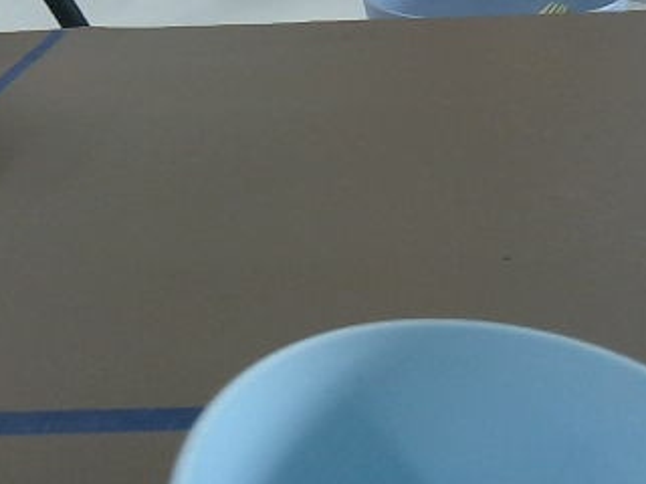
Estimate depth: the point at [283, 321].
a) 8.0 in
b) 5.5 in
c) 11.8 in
c
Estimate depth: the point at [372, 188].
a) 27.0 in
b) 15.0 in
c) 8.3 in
b
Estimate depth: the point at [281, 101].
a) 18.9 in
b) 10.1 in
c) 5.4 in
a
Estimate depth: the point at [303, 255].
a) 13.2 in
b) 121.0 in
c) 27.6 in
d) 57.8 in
a
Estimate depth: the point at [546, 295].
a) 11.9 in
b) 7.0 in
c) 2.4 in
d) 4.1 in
a
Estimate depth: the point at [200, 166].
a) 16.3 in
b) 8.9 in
a
